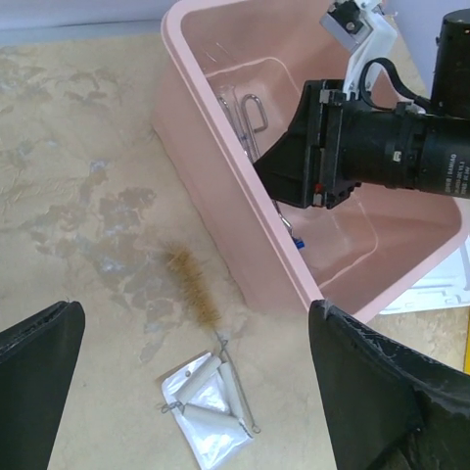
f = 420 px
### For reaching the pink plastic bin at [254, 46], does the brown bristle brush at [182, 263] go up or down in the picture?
Up.

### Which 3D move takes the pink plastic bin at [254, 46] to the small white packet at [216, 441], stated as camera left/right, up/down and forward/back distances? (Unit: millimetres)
Left by 40 mm / down by 395 mm / back by 48 mm.

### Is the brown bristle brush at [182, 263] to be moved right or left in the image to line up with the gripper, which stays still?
Right.

